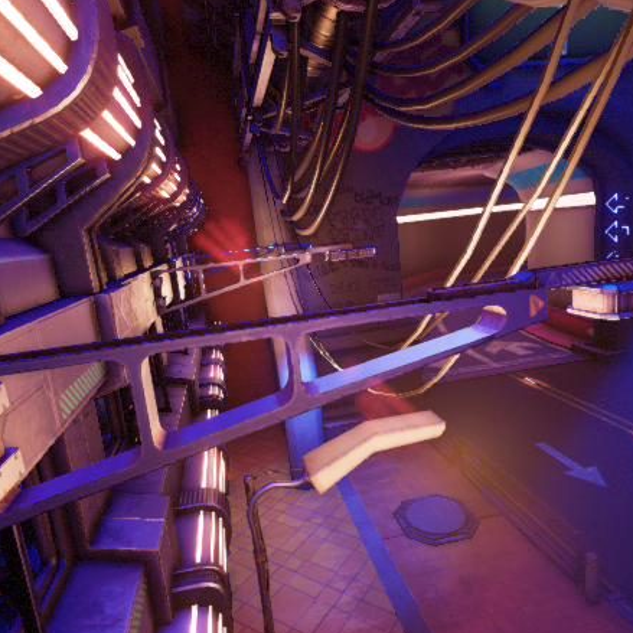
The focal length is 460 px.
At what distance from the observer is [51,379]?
250cm

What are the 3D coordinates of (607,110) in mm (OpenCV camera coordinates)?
(12050, -8549, 19772)

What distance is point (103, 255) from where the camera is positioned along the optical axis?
16.5 feet

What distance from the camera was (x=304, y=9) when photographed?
6311 millimetres

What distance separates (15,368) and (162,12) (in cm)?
1961

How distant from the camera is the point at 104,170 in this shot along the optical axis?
131 inches

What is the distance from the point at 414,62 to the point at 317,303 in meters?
9.40

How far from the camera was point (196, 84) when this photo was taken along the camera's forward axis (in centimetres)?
1743

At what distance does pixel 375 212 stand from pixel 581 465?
10.9m

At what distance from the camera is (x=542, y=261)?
108 ft

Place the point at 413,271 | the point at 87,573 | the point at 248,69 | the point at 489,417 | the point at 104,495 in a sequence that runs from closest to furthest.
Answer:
the point at 87,573, the point at 104,495, the point at 248,69, the point at 489,417, the point at 413,271

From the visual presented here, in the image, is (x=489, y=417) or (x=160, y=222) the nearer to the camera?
(x=160, y=222)

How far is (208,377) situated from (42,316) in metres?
9.05

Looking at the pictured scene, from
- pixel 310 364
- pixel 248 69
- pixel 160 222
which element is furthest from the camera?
pixel 310 364

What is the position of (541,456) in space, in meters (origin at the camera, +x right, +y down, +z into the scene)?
(7.43, 4.66, 15.65)

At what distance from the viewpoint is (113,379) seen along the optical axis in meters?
3.61

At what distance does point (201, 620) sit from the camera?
4095 mm

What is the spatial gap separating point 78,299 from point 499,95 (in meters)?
18.7

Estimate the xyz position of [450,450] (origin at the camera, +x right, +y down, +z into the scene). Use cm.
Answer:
(461, 466, 1617)

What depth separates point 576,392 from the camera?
20.5m

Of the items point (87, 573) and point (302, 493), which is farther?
point (302, 493)

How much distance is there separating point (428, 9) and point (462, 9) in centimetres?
211
